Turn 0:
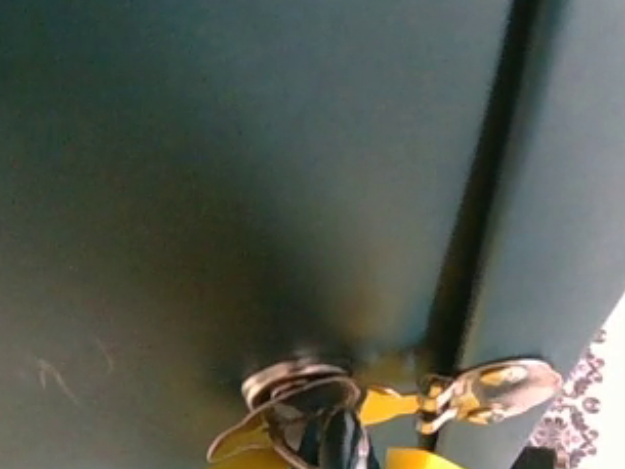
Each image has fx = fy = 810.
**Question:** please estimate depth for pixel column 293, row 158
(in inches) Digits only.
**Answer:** 2.5

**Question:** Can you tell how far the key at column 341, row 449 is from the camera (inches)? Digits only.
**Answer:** 3.2

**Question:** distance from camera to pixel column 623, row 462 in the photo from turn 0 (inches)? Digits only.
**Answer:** 25.4

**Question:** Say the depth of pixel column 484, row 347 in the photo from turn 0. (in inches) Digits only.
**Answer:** 3.3

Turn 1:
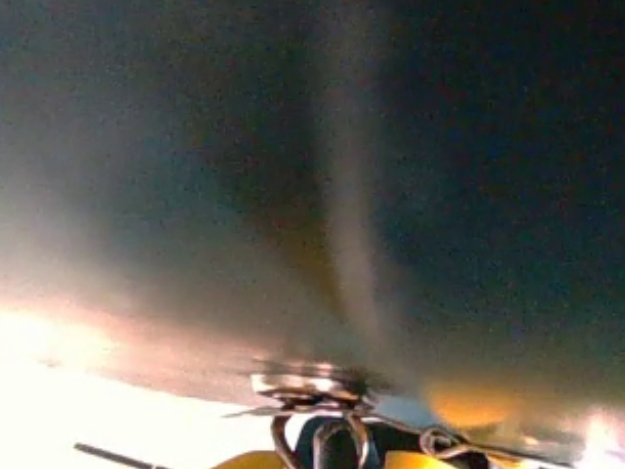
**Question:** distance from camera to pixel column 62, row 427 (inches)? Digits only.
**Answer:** 5.6

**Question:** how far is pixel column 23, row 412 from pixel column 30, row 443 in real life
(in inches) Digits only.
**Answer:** 0.3

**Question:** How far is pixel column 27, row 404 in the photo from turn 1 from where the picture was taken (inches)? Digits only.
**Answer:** 5.1

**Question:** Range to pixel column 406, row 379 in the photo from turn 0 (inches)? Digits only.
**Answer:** 3.6

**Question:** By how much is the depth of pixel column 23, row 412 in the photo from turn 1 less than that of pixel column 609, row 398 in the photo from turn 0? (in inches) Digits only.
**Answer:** 21.1

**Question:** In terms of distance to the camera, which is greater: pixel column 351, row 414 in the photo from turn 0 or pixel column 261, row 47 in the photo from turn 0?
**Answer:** pixel column 351, row 414 in the photo from turn 0

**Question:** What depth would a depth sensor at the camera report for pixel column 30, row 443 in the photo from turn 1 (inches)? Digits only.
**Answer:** 5.2

